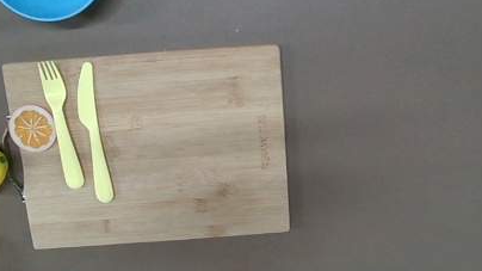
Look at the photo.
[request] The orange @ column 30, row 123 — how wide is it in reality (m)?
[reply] Somewhere near 0.06 m.
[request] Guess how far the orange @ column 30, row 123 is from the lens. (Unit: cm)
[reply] 55 cm, roughly.
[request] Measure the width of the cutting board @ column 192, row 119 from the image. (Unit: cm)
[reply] My estimate is 32 cm.
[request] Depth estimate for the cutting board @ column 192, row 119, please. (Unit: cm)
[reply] Close to 56 cm.
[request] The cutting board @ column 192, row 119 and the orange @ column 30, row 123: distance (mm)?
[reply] 195 mm or so.
